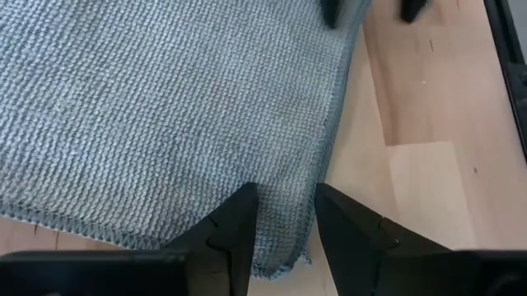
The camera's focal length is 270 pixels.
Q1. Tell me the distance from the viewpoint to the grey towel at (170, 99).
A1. ~10.5 centimeters.

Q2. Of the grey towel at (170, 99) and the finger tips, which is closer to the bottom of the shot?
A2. The finger tips.

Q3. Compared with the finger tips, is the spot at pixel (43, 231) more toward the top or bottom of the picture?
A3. Bottom.

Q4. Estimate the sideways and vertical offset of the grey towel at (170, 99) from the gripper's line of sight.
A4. 4.8 centimeters left, 3.8 centimeters up.

